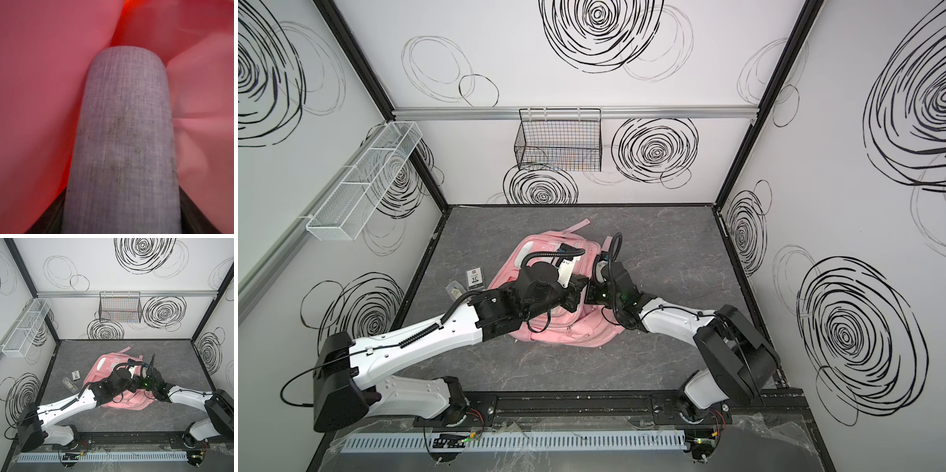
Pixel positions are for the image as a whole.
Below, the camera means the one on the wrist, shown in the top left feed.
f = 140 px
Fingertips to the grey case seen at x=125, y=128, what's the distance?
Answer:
roughly 48 mm
